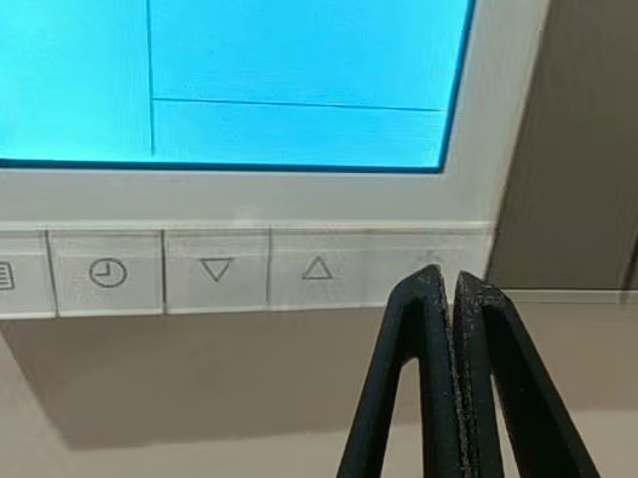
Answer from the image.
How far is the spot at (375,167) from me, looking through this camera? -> Measured from the camera, the spot at (375,167) is 12.1 cm away.
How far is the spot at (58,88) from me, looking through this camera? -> Measured from the camera, the spot at (58,88) is 10.8 cm away.
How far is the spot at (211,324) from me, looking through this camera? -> Measured from the camera, the spot at (211,324) is 14.9 cm away.
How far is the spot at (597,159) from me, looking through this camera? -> Measured from the camera, the spot at (597,159) is 12.8 cm away.
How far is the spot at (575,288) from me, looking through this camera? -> Measured from the camera, the spot at (575,288) is 13.9 cm away.
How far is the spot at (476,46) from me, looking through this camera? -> Measured from the camera, the spot at (476,46) is 11.3 cm away.
